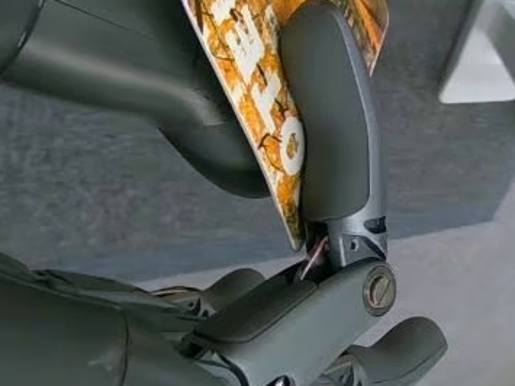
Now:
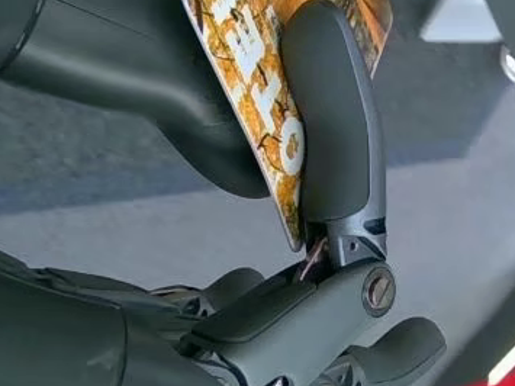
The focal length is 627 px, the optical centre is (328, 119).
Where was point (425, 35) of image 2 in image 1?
[444, 97]
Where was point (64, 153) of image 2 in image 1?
[88, 233]
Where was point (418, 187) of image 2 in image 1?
[448, 254]
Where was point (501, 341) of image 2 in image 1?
out of view
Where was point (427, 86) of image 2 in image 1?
[449, 148]
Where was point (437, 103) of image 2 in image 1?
[461, 165]
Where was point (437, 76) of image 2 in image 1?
[458, 137]
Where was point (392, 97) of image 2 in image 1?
[415, 162]
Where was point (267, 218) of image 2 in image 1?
hidden
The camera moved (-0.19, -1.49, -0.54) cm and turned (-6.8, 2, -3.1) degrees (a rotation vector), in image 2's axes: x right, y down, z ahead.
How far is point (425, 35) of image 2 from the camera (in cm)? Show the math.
Same point in image 1: (444, 97)
Lens distortion: small
Corrected for the turn = (444, 97) rotated by (6.8, -2, 3.1) degrees = (426, 28)
Disparity in y = 28 − 35 = -7 px, too small to triangulate
Estimated depth ≈ 149.6 cm
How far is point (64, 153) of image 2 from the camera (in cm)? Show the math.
Same point in image 1: (88, 233)
Lens distortion: small
Corrected for the turn = (88, 233) rotated by (6.8, -2, 3.1) degrees = (62, 145)
Disparity in y = 145 − 153 = -8 px, too small to triangulate
Estimated depth ≈ 129.8 cm
